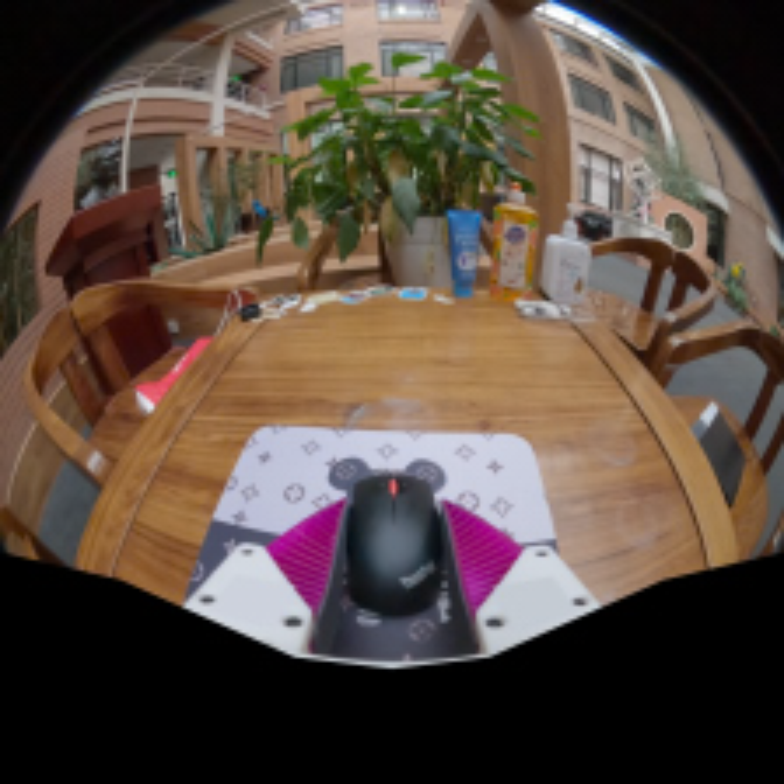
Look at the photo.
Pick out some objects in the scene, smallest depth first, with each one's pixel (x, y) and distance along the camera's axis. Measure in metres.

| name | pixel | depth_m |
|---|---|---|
| white patterned mouse pad | [281, 474] | 0.235 |
| blue tube | [463, 225] | 0.456 |
| white pump bottle | [565, 257] | 0.458 |
| green potted plant | [243, 176] | 4.446 |

